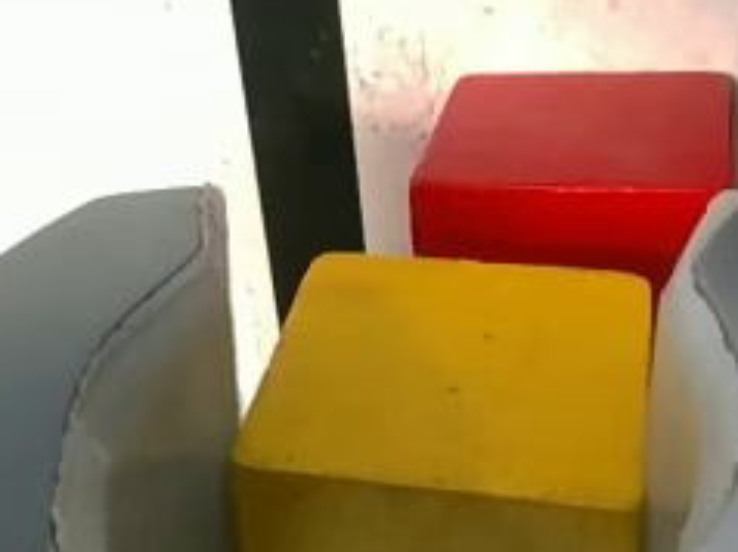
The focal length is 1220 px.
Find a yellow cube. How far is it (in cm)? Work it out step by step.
Location: (441, 438)
Edges: (237, 468), (643, 484)
Span in the image = sqrt((643 - 237)**2 + (484 - 468)**2) = 406 px
Actual span ~ 3.8 cm
Distance from the camera = focal length * actual span / span in the image = 1220 * 3.8 / 406 = 11.4 cm
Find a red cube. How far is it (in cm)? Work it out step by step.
Location: (547, 172)
Edges: (410, 182), (733, 182)
Span in the image = 733 - 410 = 323 px
Actual span ~ 4.1 cm
Distance from the camera = focal length * actual span / span in the image = 1220 * 4.1 / 323 = 15.5 cm
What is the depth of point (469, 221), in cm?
16.2
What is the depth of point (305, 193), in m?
0.21
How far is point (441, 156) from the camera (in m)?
0.17
